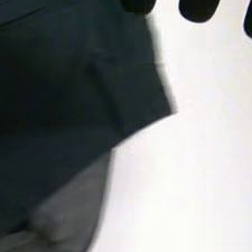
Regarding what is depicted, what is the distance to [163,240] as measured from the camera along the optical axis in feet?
1.321

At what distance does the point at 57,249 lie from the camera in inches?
11.55

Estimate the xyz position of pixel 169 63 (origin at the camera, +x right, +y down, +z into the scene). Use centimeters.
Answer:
(4.3, -6.4, 47.7)

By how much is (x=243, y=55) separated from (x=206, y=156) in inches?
7.27

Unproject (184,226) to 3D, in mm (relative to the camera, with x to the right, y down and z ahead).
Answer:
(56, 99, 436)

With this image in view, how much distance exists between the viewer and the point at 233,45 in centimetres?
59.9

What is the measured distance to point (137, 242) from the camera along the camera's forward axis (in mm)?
373

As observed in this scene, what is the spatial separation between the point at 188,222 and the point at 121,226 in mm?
105

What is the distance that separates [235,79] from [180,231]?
241 millimetres

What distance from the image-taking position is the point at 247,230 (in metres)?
0.538

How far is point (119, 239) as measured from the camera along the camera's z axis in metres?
0.357

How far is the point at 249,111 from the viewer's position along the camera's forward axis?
1.975 ft

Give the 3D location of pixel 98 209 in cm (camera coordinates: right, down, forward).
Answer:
(-2.1, 6.4, 33.2)

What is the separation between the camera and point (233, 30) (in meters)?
0.604

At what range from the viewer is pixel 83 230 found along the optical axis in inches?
12.46
